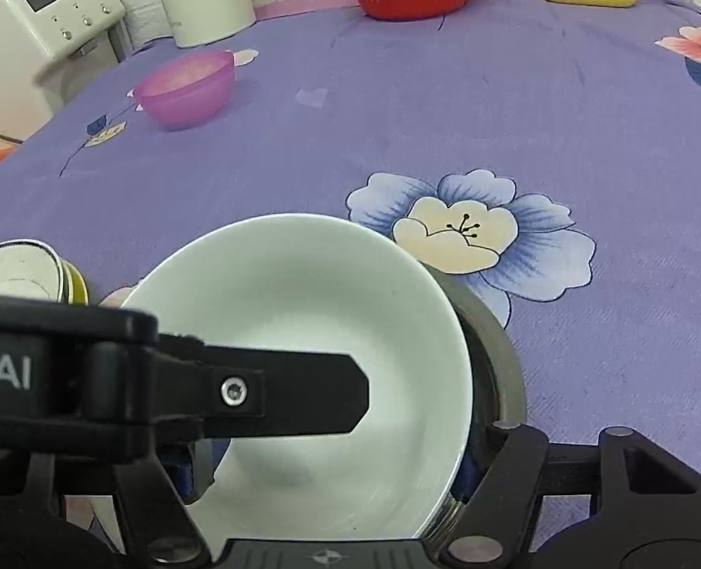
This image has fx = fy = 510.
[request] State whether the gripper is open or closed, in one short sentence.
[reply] The gripper is open.
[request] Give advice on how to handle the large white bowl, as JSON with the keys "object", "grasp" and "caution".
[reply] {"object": "large white bowl", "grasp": "pinch the rim firmly and keep the bowl level while lifting", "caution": "move slowly and set it down gently, as it may be breakable and its glossy surface could slip"}
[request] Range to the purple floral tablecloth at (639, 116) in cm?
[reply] 31.5 cm
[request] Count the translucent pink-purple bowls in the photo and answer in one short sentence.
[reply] There is one translucent pink-purple bowl.
